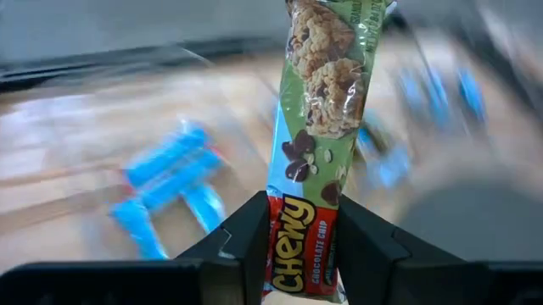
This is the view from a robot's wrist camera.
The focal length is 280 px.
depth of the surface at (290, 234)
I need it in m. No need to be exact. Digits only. 0.09
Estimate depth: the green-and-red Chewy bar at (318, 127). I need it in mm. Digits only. 86
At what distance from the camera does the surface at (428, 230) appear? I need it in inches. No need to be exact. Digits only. 13
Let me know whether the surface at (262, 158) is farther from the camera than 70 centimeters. no
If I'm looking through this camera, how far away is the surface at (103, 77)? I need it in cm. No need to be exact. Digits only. 40
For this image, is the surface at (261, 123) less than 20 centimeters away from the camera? no
